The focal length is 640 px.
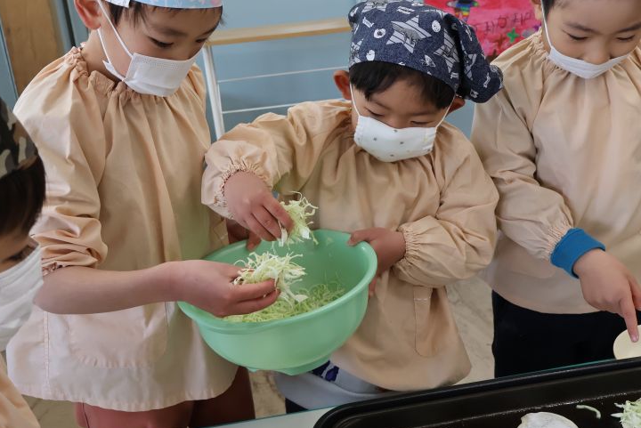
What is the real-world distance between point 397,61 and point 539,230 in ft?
1.40

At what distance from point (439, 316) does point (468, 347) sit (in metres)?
1.35

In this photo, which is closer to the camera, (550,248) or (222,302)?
(222,302)

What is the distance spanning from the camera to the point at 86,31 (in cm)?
288

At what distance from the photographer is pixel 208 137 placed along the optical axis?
3.81ft

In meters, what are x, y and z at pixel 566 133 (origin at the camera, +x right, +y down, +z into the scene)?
(0.47, -0.15, 1.23)

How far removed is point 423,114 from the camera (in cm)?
108

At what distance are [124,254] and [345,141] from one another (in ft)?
1.46

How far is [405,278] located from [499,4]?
7.52 ft

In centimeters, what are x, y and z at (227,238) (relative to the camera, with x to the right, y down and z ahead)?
(-18, 5, 122)

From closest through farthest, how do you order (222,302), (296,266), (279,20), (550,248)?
(222,302) < (296,266) < (550,248) < (279,20)

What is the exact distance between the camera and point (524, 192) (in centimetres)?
120

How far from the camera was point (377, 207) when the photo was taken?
1155mm

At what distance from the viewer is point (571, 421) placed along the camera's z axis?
0.97m

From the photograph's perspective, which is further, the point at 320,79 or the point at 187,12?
the point at 320,79

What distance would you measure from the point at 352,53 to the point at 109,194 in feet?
1.55

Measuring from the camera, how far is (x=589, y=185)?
124 cm

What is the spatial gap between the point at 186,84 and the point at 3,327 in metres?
0.59

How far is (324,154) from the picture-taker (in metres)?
1.18

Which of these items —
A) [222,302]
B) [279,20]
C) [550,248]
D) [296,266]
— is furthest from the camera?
[279,20]

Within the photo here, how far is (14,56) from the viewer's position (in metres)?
2.59

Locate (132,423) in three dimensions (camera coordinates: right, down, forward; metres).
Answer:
(-0.34, 0.37, 1.16)
